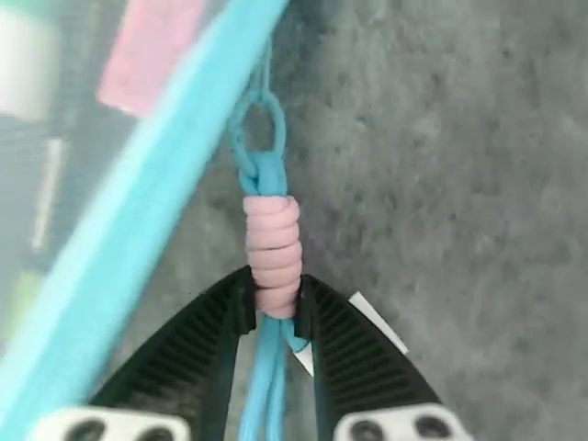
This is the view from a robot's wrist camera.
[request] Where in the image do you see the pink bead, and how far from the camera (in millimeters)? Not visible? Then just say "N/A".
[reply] (273, 243), 119 millimetres
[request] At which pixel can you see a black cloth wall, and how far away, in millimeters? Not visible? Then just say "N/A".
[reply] N/A
